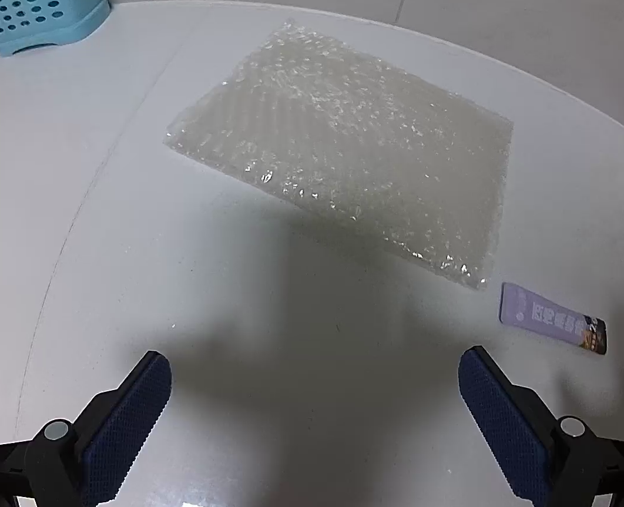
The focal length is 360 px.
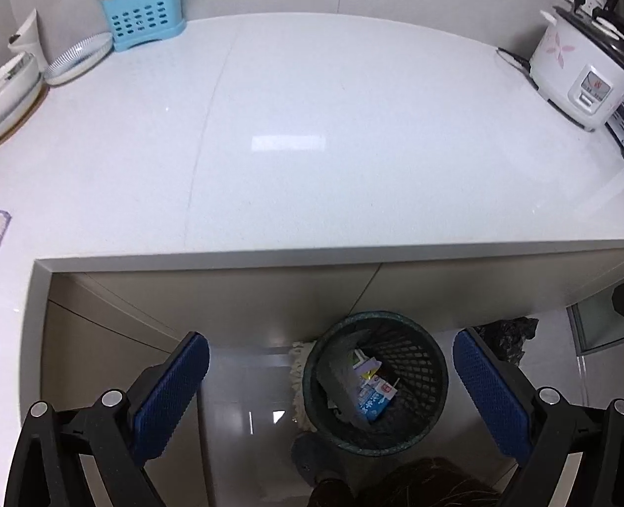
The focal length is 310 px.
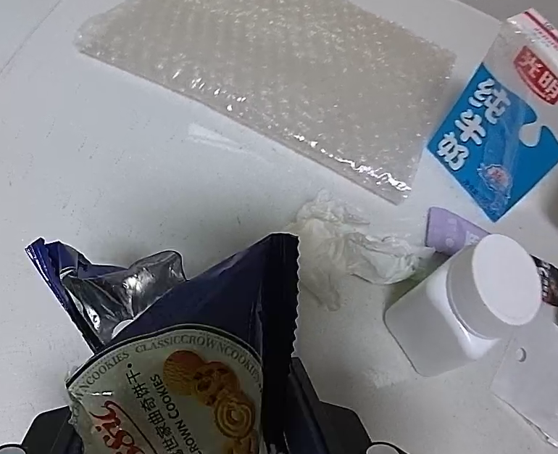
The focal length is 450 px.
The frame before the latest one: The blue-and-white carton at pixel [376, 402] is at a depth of 673 mm.
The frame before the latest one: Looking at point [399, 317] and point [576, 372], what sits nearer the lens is point [399, 317].
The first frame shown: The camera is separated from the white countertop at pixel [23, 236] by 186 mm.
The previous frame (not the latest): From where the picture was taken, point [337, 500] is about 566 mm away.
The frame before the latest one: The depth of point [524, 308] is 813 mm.
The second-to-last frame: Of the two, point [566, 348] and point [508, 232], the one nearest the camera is point [508, 232].
